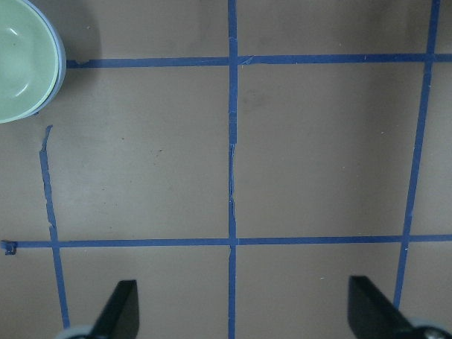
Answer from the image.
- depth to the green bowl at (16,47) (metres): 0.408
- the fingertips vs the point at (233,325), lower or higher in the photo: higher
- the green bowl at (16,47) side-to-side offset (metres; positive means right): -0.248
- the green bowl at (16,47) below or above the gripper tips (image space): above
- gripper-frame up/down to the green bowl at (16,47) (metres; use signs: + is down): -0.164
